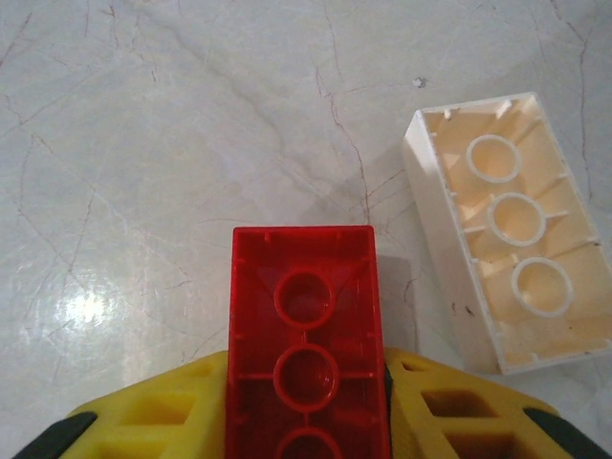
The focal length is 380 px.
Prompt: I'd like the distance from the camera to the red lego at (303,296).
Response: 8.7 centimetres

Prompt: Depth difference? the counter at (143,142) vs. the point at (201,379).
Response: 4.3 centimetres

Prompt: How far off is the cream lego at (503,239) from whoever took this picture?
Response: 8.5 centimetres

